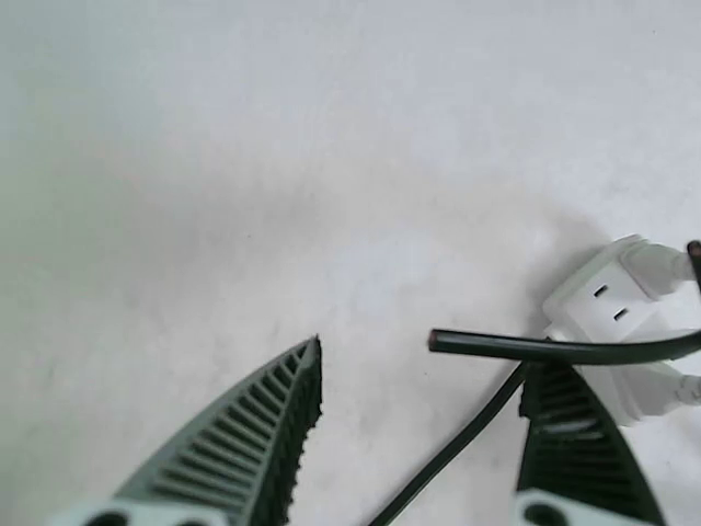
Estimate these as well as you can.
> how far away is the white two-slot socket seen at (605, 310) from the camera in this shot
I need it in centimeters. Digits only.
20.8
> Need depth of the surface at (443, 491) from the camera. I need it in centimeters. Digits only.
20.8
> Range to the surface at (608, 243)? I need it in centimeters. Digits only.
23.7
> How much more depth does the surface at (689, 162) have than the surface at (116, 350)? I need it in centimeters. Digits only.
4.5
